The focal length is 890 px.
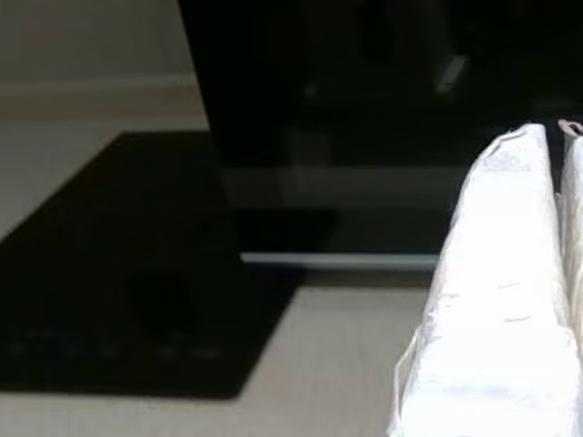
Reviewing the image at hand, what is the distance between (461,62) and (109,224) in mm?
418

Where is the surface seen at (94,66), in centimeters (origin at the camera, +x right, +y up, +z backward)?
(-22.9, 18.3, -113.5)

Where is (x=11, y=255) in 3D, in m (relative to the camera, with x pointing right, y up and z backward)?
(-0.242, -0.033, -0.856)

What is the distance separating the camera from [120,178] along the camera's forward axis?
3.164 ft

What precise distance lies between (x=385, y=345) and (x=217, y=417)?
12.4 cm

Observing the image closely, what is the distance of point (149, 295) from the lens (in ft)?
2.432

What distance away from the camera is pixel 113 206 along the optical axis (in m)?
0.909

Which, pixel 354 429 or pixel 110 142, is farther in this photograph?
pixel 110 142

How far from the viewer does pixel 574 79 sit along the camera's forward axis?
55.3 centimetres

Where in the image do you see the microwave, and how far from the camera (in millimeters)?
(549,54), 550 millimeters

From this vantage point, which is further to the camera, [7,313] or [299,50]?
[7,313]

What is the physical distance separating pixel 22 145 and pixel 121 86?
0.133 m

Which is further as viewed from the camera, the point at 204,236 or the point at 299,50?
the point at 204,236

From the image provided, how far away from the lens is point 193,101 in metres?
1.118

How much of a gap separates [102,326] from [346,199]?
212 mm

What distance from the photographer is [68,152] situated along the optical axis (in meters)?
1.083

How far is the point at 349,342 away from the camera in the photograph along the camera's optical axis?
644mm

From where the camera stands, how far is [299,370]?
630 mm
